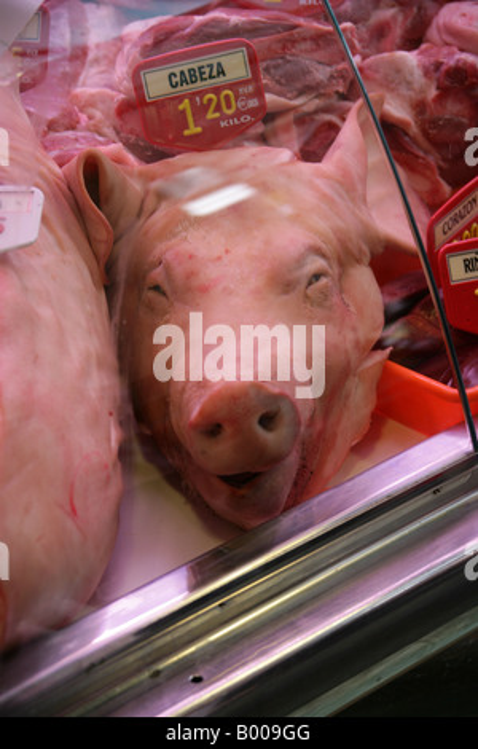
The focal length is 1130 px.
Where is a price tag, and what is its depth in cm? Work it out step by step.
Position in the image: (199, 94)
Opposite edges: (139, 112), (260, 78)
Span in the image = sqrt((260 - 139)**2 + (112 - 78)**2) = 126 px
Actual span ~ 10.0 cm
Distance from the camera = focal length * actual span / span in the image = 1130 * 10.0 / 126 = 89.7 cm
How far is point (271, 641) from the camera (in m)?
0.792
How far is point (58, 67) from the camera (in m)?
0.936
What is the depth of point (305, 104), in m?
0.992
